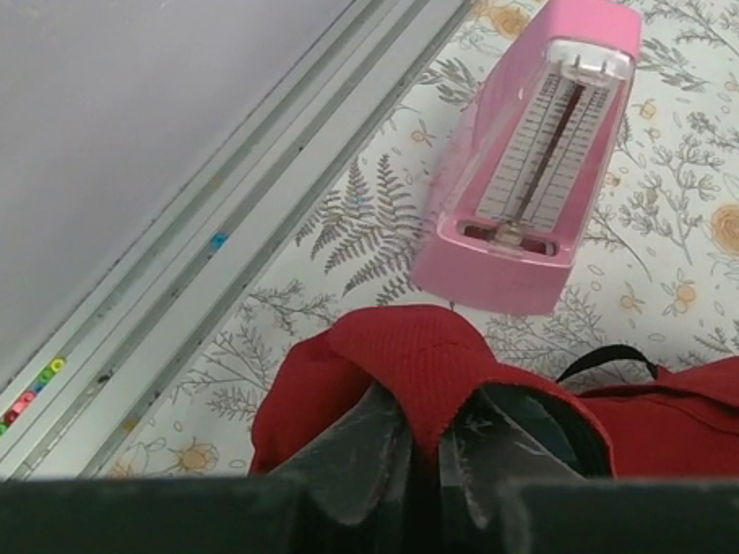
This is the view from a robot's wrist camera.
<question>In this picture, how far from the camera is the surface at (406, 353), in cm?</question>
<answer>About 11.2 cm</answer>
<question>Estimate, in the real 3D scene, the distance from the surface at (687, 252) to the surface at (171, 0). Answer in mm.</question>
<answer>About 351 mm</answer>
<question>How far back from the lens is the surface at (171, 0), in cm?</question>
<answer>About 36.7 cm</answer>
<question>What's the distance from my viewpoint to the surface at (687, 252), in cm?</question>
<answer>About 45.2 cm</answer>
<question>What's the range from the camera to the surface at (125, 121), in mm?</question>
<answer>About 395 mm</answer>
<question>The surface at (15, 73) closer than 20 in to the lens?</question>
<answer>Yep</answer>
